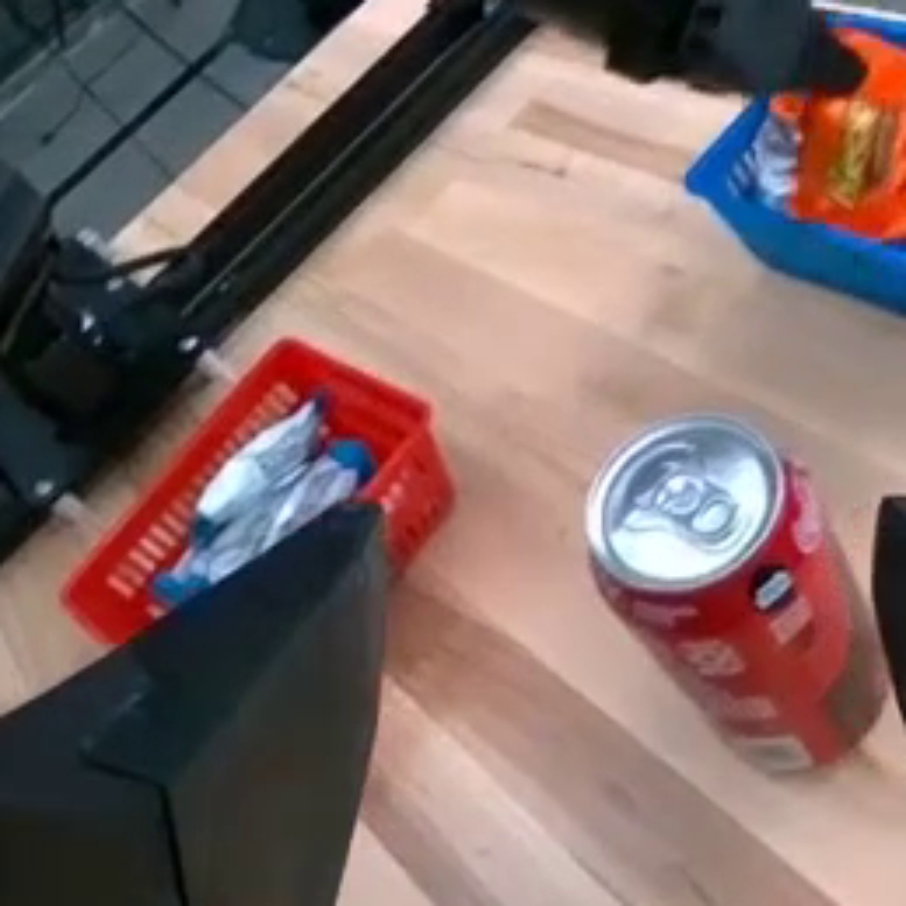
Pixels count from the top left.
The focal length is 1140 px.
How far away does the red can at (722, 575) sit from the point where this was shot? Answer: 284 mm
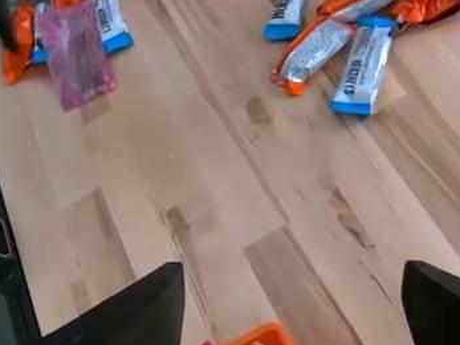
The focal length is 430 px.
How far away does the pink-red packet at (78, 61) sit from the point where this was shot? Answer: 432 mm
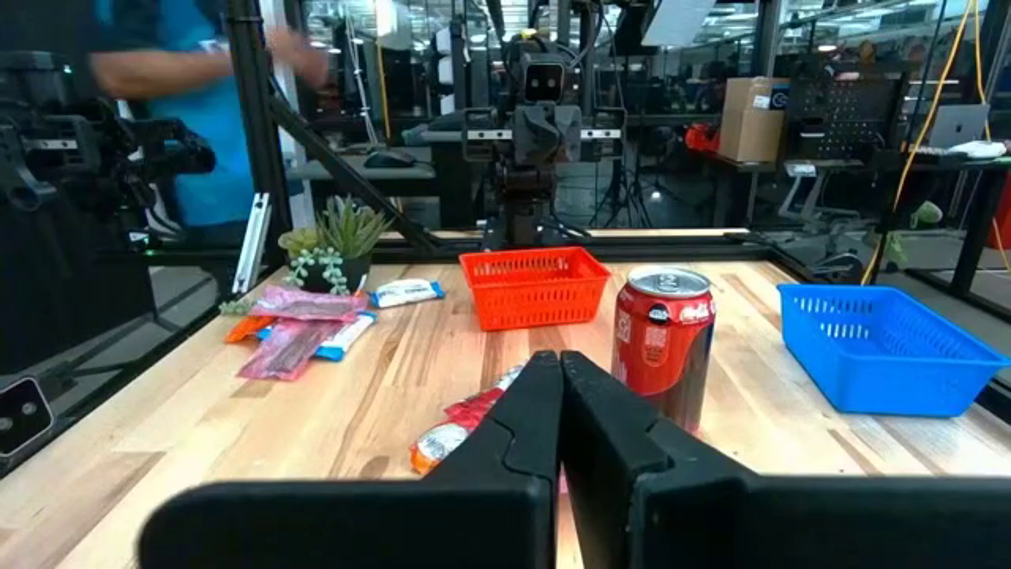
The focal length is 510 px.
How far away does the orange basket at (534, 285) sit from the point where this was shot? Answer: 531 mm
